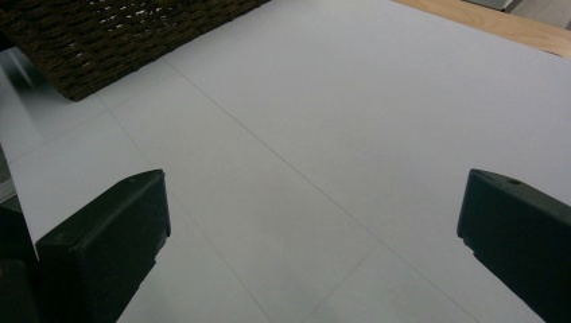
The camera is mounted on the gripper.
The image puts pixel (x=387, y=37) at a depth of 360 millimeters.
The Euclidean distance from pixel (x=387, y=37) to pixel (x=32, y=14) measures 373 millimeters.
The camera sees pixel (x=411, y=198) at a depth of 228 millimeters.
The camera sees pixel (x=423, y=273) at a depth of 195 millimeters.
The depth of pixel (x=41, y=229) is 244 millimeters.
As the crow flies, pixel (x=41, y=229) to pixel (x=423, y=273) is 302 millimeters.
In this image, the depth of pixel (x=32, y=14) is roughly 274 millimeters.
